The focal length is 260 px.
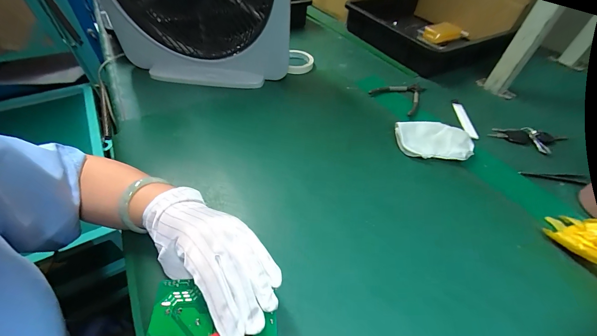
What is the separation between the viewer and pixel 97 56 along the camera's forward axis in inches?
27.48

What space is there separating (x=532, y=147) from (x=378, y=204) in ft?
1.19

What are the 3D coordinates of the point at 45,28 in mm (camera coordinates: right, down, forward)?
(-594, -327, 611)

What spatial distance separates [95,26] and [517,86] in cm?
111.2

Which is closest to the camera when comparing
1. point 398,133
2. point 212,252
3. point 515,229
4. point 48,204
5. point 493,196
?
point 212,252

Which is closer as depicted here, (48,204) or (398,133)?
(48,204)

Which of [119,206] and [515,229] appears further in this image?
[515,229]

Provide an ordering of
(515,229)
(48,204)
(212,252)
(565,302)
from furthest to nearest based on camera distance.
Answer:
(515,229), (565,302), (48,204), (212,252)

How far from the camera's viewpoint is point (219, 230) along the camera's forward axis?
248 mm

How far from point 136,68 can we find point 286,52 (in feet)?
1.11

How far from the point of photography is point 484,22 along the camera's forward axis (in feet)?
2.79

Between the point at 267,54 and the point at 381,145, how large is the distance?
0.32 metres

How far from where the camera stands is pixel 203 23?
1.614ft

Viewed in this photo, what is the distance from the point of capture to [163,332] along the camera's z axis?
224 mm

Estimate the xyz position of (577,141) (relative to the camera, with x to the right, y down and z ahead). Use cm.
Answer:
(56.5, -5.4, 52.7)

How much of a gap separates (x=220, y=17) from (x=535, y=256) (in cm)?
63.8

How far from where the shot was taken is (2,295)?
21.1 cm

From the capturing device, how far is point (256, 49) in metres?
0.56

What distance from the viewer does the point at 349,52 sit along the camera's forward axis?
0.73 meters

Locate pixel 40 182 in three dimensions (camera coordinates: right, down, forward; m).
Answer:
(-0.258, 0.015, 0.261)

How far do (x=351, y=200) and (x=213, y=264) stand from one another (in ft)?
0.77

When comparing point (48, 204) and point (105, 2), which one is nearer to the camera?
point (48, 204)

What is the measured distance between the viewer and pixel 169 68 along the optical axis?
0.56 metres
